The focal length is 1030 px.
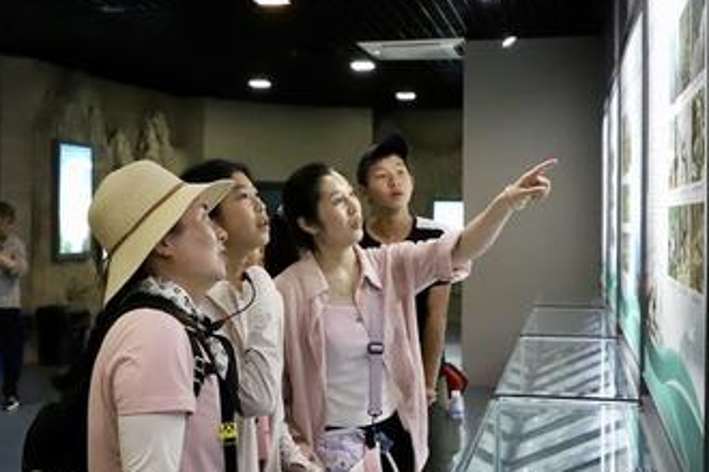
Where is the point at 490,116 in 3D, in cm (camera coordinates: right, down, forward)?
(114, -100, 868)

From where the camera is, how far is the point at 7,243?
7.74m

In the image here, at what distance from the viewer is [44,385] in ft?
29.0

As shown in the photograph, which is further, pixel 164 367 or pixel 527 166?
pixel 527 166

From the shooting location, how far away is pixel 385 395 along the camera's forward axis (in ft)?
9.35

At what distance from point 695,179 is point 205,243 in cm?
90

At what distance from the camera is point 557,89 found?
858 cm

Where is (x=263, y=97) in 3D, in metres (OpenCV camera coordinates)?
(-1.20, -1.81, 13.35)

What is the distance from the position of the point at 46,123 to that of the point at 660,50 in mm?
8288

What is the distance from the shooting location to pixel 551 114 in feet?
28.1

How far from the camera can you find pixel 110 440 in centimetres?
177

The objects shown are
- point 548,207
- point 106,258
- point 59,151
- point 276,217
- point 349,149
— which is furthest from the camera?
point 349,149

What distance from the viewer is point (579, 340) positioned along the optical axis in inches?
178

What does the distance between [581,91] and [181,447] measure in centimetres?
731

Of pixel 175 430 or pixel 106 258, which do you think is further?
pixel 106 258

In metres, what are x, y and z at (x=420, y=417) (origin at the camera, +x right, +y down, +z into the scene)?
(0.19, 0.52, 2.97)

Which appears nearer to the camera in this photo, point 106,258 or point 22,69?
point 106,258

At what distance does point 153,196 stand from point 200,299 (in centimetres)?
32

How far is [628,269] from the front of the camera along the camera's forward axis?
157 inches

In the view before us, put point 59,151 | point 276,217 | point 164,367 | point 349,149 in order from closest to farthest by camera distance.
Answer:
point 164,367 → point 276,217 → point 59,151 → point 349,149

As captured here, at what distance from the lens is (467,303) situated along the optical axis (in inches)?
341

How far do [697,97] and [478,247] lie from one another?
123 cm

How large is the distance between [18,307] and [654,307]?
19.9ft
